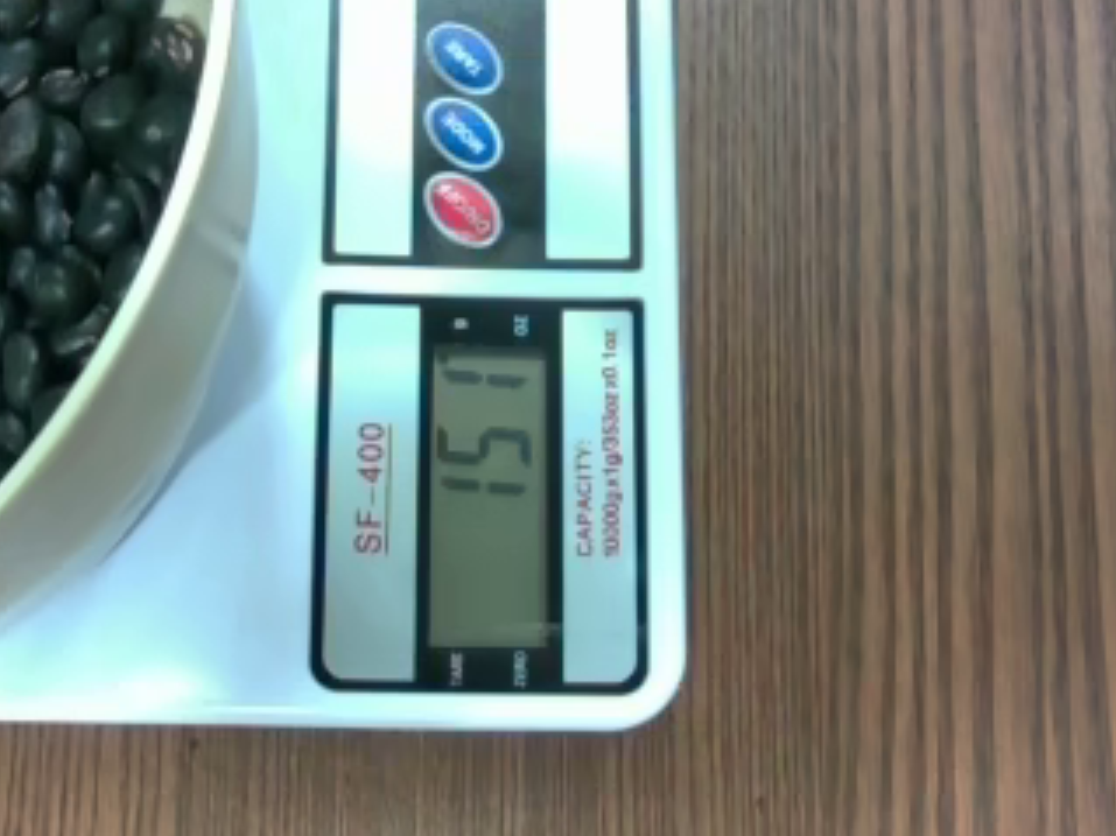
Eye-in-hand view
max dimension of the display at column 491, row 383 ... 5.1 centimetres
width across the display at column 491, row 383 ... 2.0 centimetres
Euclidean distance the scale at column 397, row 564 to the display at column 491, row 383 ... 3.5 centimetres
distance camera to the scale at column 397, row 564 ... 19.0 centimetres
